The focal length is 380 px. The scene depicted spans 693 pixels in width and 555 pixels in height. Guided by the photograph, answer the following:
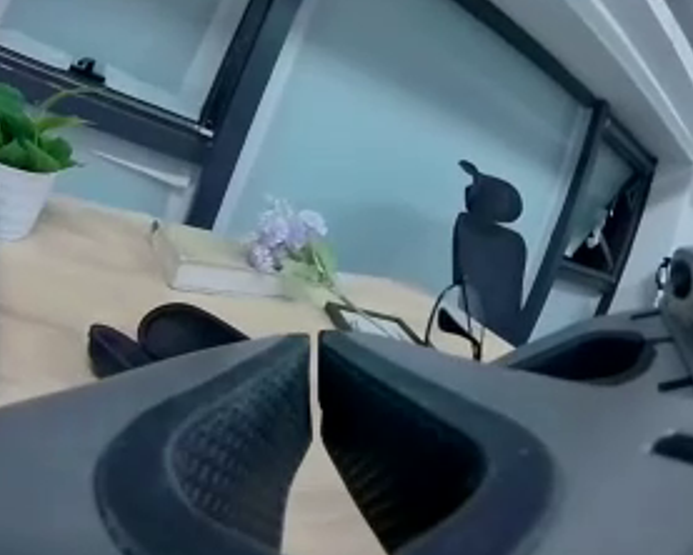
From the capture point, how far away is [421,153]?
1348 mm

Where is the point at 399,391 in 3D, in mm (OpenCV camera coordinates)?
(11, 24, 82)

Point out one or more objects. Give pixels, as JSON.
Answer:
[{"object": "glasses case", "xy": [163, 333]}]

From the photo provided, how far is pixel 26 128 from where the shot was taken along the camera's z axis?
0.325 m

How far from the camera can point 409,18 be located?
1.097m

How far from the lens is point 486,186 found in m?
1.109

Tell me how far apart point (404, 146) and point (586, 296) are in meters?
1.893

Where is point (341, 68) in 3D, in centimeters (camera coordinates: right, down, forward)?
(-0.9, -66.1, 107.6)

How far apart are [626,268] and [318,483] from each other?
272.8 cm

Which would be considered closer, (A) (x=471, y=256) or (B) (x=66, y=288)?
(B) (x=66, y=288)

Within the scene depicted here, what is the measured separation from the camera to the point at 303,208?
122.5 cm

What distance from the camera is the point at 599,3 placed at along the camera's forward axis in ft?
3.507

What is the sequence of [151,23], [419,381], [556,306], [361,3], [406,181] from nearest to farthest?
1. [419,381]
2. [151,23]
3. [361,3]
4. [406,181]
5. [556,306]

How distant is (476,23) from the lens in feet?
4.007

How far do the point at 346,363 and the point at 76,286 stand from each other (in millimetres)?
417

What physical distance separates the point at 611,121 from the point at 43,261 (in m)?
2.448

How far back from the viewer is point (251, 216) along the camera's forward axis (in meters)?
1.157

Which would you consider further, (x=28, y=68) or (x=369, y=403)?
(x=28, y=68)
